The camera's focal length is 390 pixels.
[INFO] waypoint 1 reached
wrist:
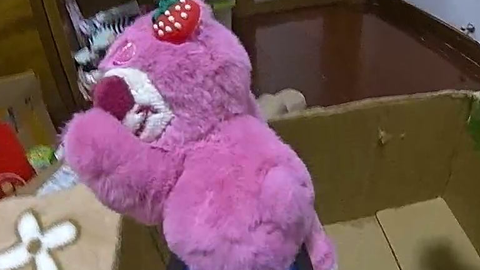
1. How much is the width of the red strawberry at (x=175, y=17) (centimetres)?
1.5 centimetres
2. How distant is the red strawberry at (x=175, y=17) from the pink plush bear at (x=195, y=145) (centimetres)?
3.6 centimetres
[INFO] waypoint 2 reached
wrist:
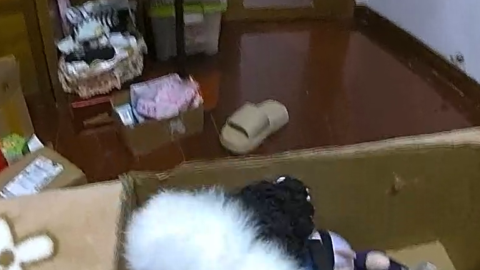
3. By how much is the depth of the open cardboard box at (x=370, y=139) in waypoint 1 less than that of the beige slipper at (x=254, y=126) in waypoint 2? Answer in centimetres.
79.9 centimetres
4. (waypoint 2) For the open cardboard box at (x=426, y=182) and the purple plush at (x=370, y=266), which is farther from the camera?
the open cardboard box
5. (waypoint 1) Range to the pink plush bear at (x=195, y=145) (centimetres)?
10.5 centimetres
